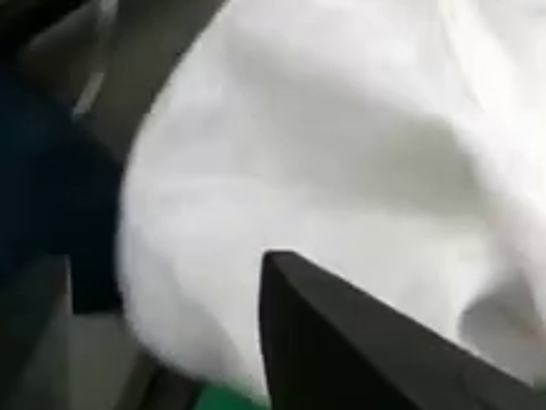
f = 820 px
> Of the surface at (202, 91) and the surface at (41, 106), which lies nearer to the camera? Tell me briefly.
The surface at (202, 91), it seems.
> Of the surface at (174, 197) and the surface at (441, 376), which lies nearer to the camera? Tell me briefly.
The surface at (441, 376), it seems.
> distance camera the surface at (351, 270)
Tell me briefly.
The camera is 22.3 centimetres from the surface at (351, 270).
